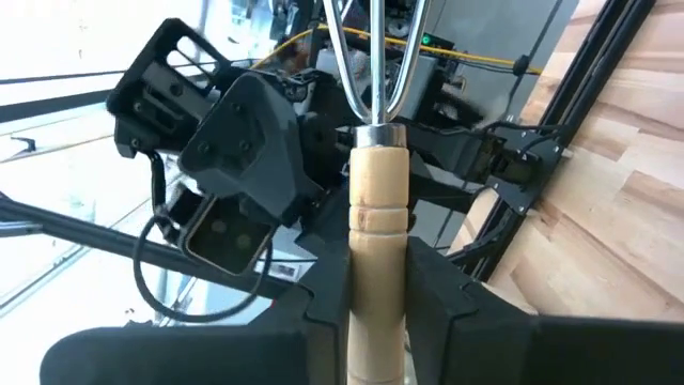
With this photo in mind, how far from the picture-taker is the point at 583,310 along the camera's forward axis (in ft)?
1.382

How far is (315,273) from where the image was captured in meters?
0.078

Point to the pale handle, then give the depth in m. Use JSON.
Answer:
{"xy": [375, 225], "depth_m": 0.094}

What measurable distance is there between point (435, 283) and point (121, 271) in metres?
4.723

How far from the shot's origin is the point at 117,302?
12.809 feet

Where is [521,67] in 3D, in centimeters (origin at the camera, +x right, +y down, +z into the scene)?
(56.2, -39.2, 105.8)

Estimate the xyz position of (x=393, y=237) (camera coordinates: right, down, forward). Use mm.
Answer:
(15, 12, 94)

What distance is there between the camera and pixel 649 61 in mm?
438

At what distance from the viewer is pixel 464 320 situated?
0.061 m

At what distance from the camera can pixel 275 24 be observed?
205.81 inches

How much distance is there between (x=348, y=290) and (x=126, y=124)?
149 mm

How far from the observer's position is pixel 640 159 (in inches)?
16.01

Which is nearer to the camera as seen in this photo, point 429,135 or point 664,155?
point 664,155

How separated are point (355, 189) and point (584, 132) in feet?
1.817

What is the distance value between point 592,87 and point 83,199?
3.739m

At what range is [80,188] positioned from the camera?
10.120 ft

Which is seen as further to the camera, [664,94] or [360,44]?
[360,44]

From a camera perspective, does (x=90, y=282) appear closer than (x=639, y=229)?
No
